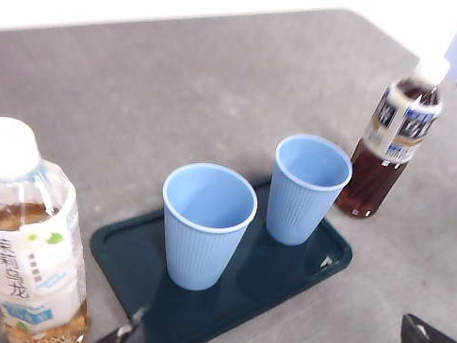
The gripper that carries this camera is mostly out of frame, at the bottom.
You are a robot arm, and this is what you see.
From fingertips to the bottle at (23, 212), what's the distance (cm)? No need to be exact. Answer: about 19cm
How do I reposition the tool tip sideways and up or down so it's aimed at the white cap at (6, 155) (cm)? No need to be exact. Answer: 14cm to the left; 3cm up
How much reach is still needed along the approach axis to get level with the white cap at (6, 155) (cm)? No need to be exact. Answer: about 11cm
